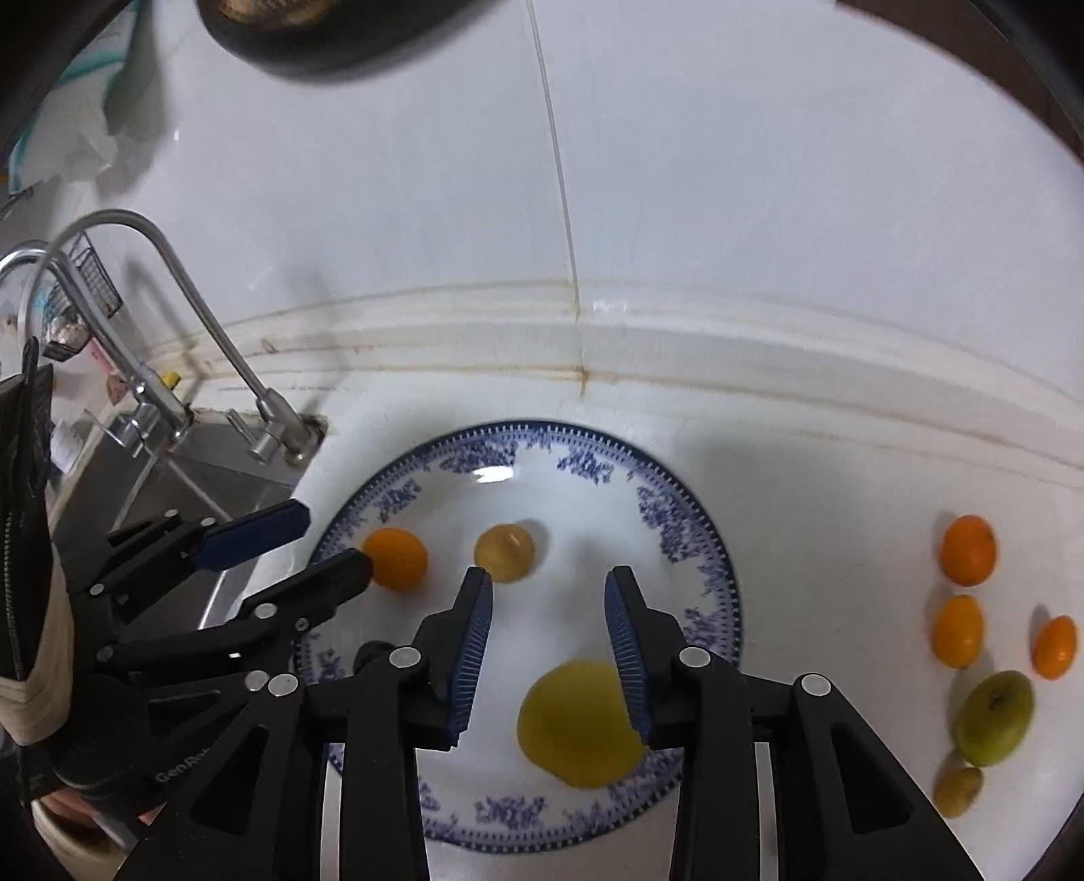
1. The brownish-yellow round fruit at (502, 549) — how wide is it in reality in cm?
Somewhere near 2.8 cm.
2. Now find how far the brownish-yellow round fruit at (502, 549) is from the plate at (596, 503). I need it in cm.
Roughly 5.3 cm.
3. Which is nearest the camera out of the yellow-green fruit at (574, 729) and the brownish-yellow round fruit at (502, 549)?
It's the yellow-green fruit.
